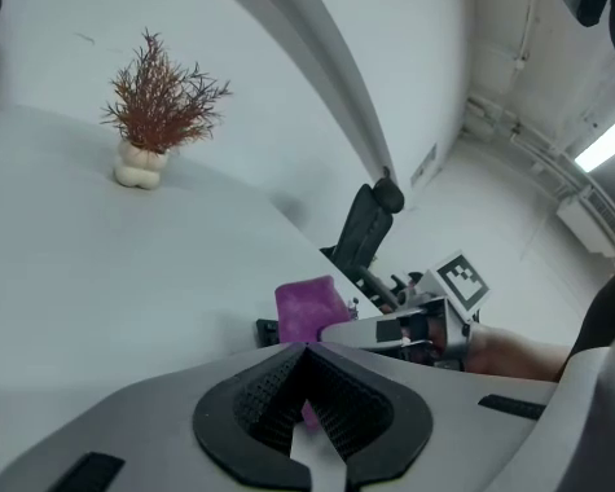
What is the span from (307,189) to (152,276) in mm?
1142

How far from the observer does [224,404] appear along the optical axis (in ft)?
0.157

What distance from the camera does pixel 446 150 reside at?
7.617ft

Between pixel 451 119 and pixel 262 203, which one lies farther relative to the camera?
pixel 451 119

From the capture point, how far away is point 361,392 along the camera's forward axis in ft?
0.200

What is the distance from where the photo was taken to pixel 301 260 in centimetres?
54.1

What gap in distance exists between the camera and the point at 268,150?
2.862 ft

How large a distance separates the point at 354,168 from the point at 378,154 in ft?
0.960

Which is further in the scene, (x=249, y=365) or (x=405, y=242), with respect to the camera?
(x=405, y=242)

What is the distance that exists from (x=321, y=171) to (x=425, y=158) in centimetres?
153.2

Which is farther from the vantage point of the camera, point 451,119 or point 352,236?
point 451,119

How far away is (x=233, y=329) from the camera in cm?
22.1

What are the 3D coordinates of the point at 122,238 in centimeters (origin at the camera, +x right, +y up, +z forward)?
(-24.9, 1.0, 20.4)

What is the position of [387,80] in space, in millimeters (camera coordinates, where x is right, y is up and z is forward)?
(434, 882, 827)

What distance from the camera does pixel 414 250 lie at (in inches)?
103.66

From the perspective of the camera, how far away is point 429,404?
0.044m

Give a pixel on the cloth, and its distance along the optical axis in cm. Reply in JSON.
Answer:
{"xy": [308, 302], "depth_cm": 21.0}

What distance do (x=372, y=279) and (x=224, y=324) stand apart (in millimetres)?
593

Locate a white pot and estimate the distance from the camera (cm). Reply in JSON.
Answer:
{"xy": [139, 168], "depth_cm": 28.5}
